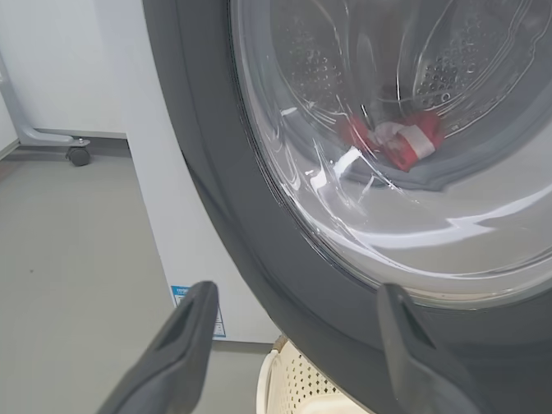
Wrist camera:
Q: what depth is the point at x=168, y=149 at
[inches] Format: JSON
A: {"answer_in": 16.2}
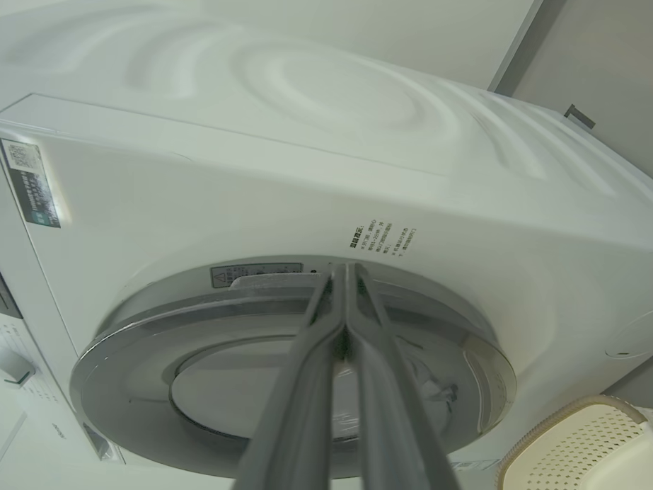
Q: what depth is the point at x=475, y=194 at
[inches] Format: JSON
A: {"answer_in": 9.2}
